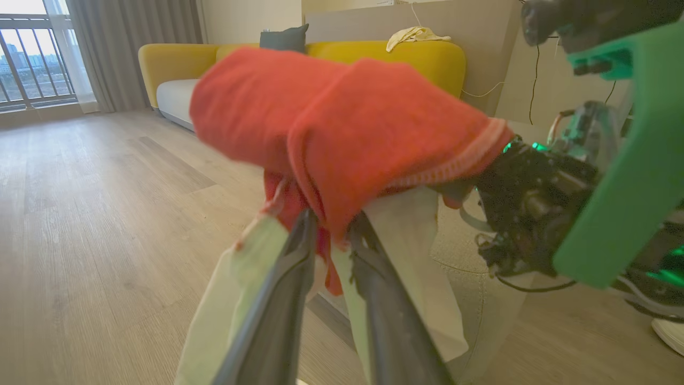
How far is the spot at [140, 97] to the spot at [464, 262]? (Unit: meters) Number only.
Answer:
3.603
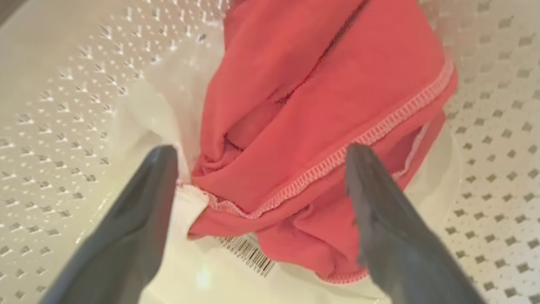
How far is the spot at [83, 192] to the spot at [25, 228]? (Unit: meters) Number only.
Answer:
0.034
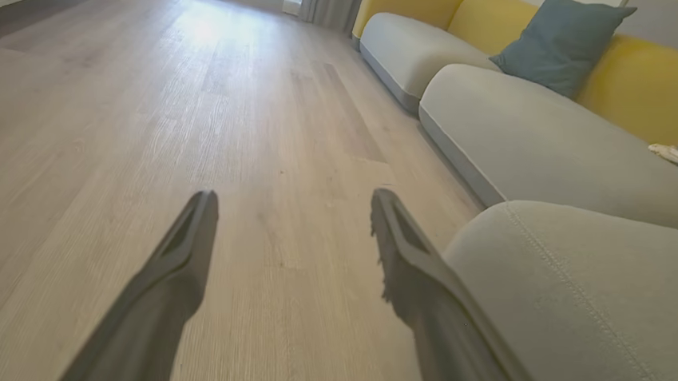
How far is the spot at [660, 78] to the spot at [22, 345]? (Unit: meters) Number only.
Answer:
1.930
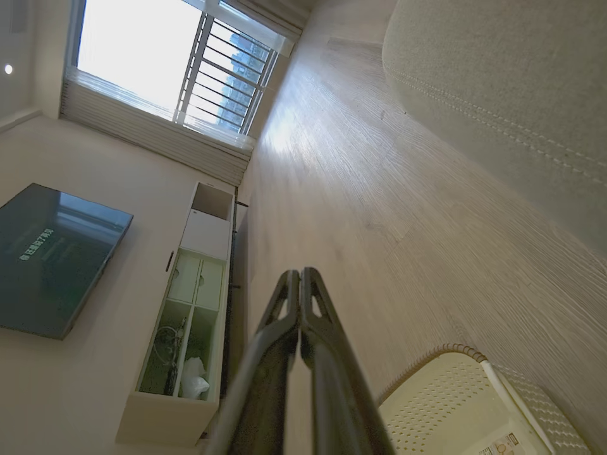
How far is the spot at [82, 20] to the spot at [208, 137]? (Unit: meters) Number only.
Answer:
1.619
